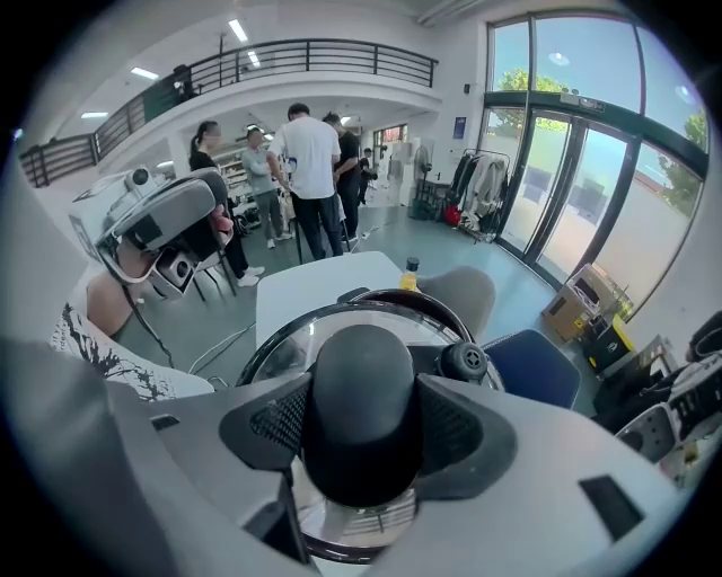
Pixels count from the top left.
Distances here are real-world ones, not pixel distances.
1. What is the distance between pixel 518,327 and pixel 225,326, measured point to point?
~3.43 m
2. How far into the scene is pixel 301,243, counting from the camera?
~2.80 m
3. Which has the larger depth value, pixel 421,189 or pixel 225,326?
Pixel 421,189
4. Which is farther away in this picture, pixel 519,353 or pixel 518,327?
Pixel 518,327
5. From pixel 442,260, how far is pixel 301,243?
~2.42 m
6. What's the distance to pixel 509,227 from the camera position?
~2.91 m
